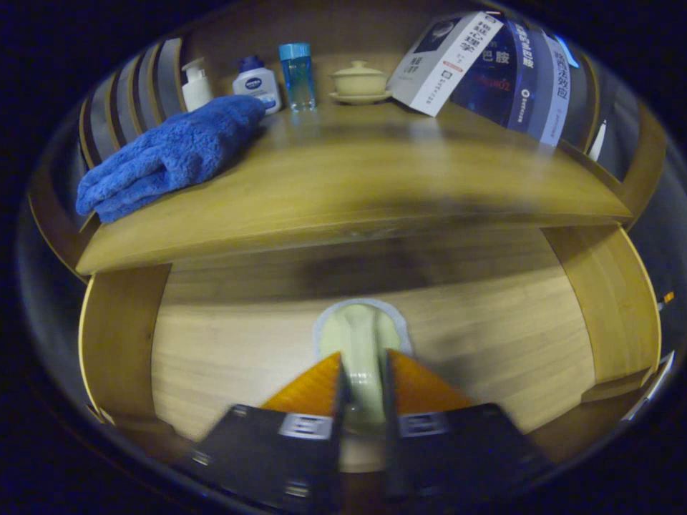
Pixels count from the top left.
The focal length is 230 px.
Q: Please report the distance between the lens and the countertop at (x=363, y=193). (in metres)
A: 0.115 metres.
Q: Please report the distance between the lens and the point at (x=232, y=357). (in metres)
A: 0.166 metres.
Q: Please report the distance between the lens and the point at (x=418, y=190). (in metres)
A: 0.114 metres.
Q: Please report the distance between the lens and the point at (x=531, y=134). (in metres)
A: 0.175 metres.
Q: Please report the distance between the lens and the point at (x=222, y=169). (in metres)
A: 0.161 metres.
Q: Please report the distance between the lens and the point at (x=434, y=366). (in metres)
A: 0.149 metres.
